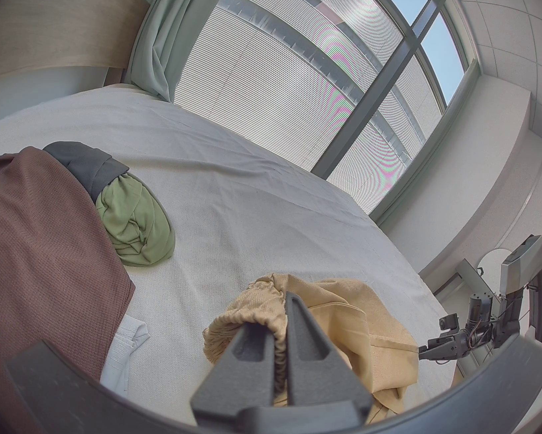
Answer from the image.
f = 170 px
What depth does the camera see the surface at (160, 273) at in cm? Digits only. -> 18.8
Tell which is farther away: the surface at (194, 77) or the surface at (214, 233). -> surface at (194, 77)
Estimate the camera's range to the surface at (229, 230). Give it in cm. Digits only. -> 31.8
